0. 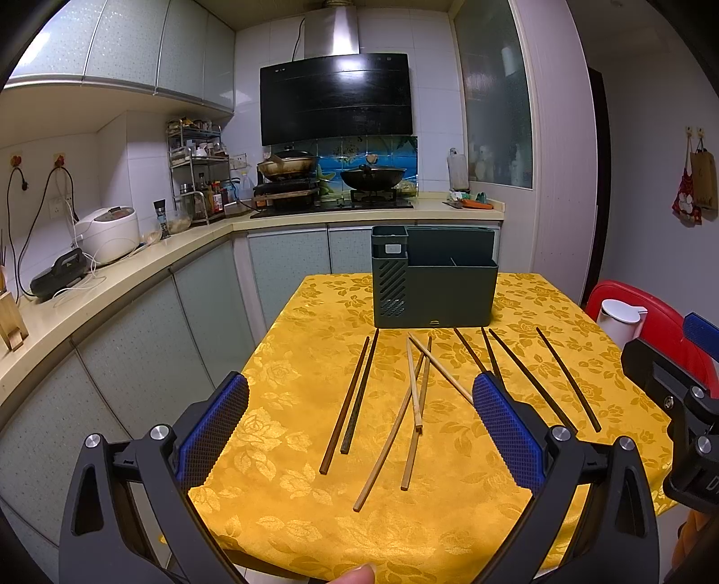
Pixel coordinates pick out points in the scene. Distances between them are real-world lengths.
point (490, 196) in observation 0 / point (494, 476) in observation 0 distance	126.3 cm
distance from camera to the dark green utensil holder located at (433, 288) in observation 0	43.4 cm
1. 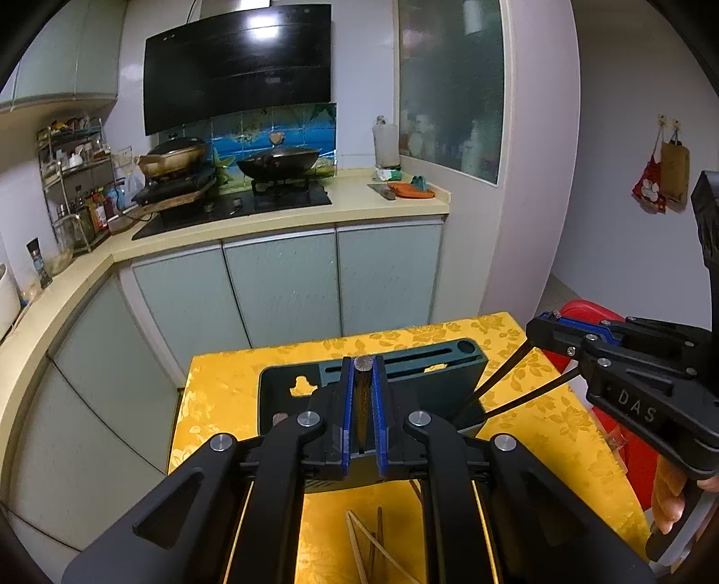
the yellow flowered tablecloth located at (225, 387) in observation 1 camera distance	40.3 cm
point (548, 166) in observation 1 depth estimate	58.0 cm
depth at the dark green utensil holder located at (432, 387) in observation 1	24.4 cm
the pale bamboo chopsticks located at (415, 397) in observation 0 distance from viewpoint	30.5 cm
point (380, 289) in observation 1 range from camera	101.7 cm
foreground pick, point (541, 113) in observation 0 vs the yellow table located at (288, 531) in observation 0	the yellow table located at (288, 531) in observation 0
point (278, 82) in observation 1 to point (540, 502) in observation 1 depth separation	80.6 cm
